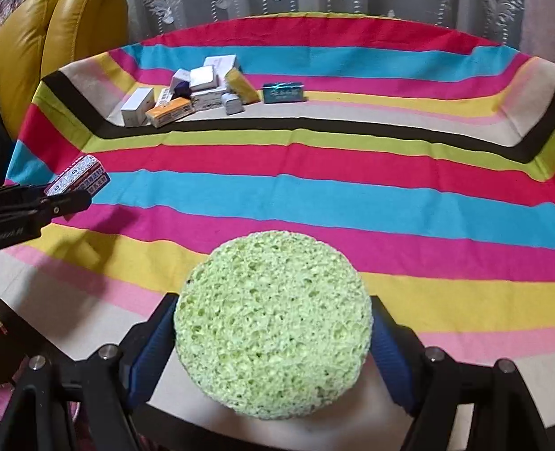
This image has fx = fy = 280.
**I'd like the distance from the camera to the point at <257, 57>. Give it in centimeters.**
Roughly 47.7 centimeters.

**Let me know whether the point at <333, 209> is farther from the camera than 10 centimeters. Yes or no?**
yes

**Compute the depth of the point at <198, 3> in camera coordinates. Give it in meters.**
Somewhere near 0.541 meters.

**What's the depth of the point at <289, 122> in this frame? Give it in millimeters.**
It's 371 millimeters away.

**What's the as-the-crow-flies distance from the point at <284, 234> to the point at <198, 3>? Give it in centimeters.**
~76.9 centimeters

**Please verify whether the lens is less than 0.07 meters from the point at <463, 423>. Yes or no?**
no

